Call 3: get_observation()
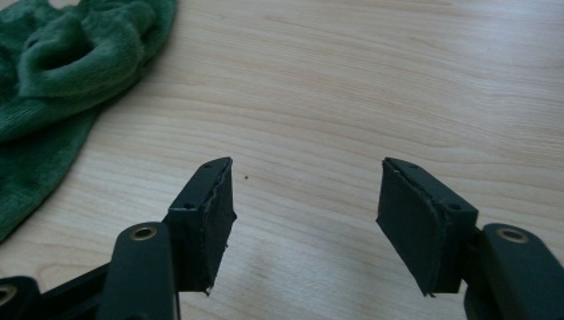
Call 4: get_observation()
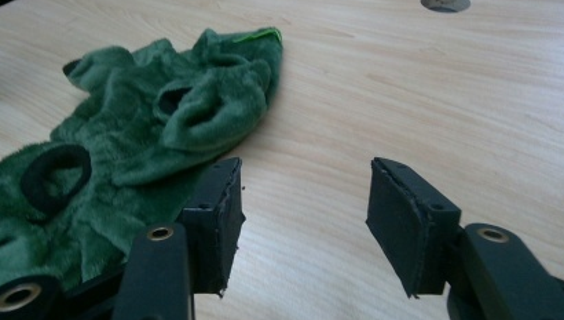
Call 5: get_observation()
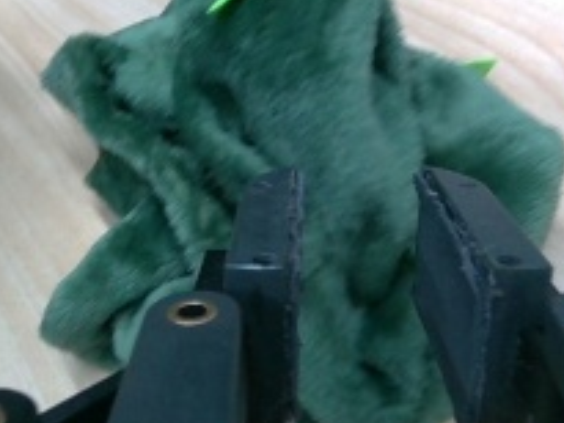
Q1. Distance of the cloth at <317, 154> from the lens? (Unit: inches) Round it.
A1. 5

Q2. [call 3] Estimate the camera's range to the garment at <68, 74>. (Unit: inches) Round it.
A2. 6

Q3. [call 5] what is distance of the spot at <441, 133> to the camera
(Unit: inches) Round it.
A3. 6

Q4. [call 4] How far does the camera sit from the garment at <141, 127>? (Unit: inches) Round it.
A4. 8

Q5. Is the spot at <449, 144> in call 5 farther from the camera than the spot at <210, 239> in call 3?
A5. yes

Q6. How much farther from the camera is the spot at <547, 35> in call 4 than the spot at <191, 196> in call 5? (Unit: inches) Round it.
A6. 5

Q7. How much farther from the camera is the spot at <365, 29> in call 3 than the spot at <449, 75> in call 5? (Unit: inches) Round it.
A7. 3

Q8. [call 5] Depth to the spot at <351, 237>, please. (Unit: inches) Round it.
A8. 5

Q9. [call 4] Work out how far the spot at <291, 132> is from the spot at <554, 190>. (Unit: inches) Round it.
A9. 6

